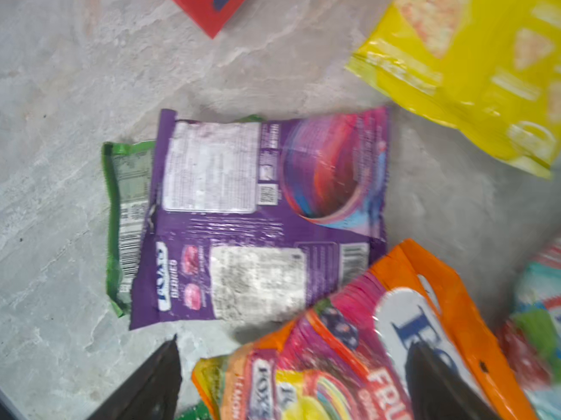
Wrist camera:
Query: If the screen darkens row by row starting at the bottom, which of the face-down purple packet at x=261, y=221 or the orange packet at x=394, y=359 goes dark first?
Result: the orange packet
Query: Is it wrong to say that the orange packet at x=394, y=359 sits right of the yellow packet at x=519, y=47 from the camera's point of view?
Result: yes
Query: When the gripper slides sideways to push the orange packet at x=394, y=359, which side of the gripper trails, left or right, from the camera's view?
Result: left
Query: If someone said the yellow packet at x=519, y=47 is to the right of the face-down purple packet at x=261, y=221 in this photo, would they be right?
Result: yes
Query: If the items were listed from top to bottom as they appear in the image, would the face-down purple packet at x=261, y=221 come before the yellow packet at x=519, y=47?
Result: no
